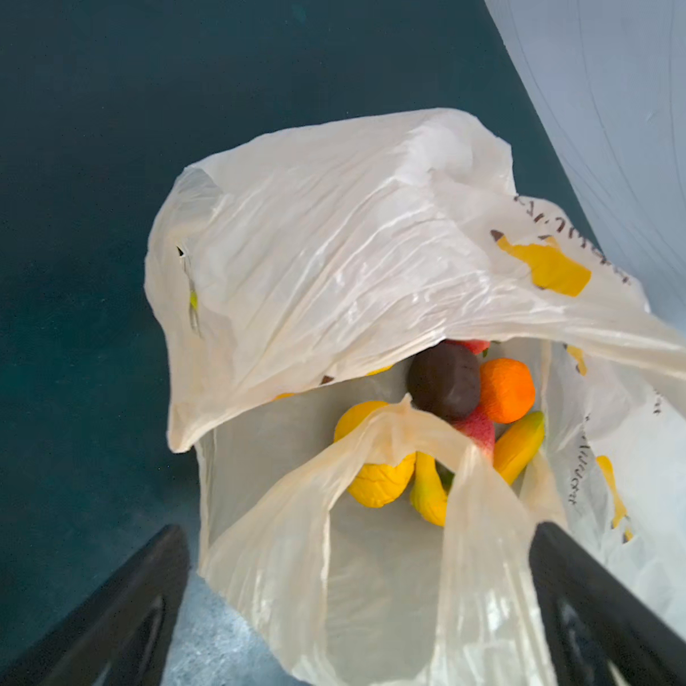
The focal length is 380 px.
Drag the banana at (519, 444) horizontally toward the nearest side edge of the frame. Which of its sides is at the back, right or left?
left

On a round trip from its current spot to the red strawberry at (477, 425) and back, does the gripper's return leg head left in the camera view?
yes

